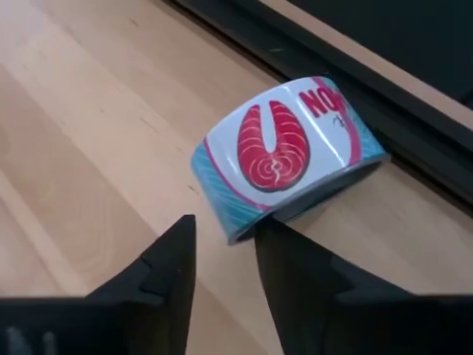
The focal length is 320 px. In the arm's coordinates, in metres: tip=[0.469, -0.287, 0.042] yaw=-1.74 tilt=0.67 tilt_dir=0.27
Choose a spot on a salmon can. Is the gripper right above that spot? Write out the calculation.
Salmon can: pixel (291, 156)
Going straight down, the gripper lands at: (231, 231)
Error right in the picture ≈ 0.022 m
Error up in the picture ≈ 0.019 m
Picture right, in the arm's axes = (cos(yaw), sin(yaw)) = (cos(-1.74), sin(-1.74)) = (-0.168, -0.986)
Picture up, in the arm's axes = (-sin(yaw), cos(yaw)) = (0.986, -0.168)
Move = error right · picture right + error up · picture up = 0.022 · (-0.168, -0.986) + 0.019 · (0.986, -0.168) = (0.015, -0.025) m
New position = tip + move = (0.469, -0.287) + (0.015, -0.025) = (0.484, -0.312) m
Length of the move = √(0.015² + (-0.025)²) = 0.029 m
Lined up (within 0.02 m)? 0.029 ≥ 0.02, so no
